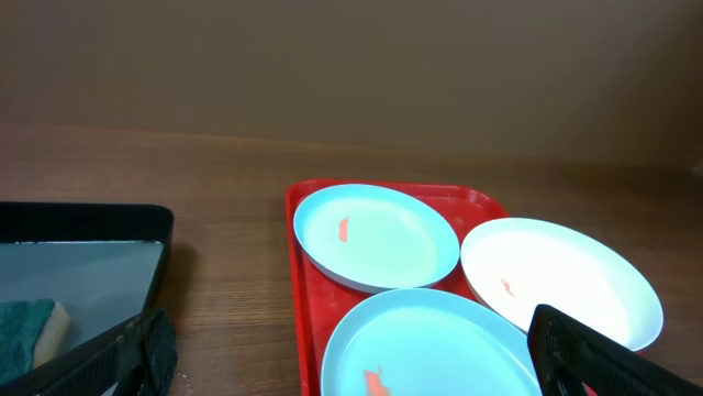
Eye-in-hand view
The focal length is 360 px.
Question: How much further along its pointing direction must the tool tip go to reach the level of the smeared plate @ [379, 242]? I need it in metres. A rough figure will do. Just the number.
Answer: 0.27

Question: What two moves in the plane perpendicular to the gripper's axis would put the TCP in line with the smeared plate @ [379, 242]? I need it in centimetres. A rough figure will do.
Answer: 3 to the right; 15 down

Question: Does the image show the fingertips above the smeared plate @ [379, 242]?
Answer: no

